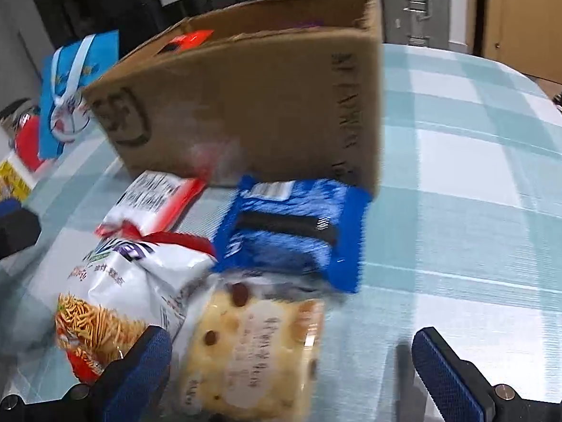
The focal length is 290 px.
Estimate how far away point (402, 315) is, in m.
0.14
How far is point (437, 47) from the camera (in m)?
1.21
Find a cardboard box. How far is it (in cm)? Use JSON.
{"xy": [279, 97], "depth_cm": 13.6}
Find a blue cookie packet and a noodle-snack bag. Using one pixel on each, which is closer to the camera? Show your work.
Blue cookie packet: pixel (287, 227), depth ≈ 14.4 cm
Noodle-snack bag: pixel (125, 287), depth ≈ 11.9 cm
Comparison: 11.9 < 14.4
Answer: noodle-snack bag
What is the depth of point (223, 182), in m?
0.21
